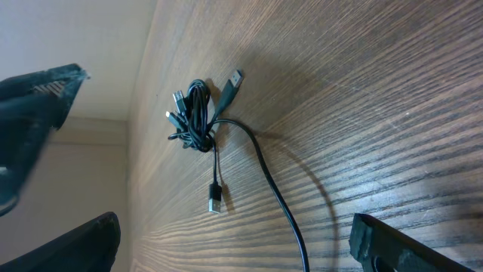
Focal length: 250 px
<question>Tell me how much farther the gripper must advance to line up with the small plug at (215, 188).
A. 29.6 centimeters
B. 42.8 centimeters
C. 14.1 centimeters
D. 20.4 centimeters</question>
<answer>C.</answer>
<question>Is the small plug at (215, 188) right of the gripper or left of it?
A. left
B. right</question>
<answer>A.</answer>
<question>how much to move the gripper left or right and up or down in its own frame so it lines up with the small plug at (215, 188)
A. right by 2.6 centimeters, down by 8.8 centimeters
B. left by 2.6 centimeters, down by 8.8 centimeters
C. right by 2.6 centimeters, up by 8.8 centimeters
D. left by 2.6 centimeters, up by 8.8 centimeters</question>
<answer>B.</answer>
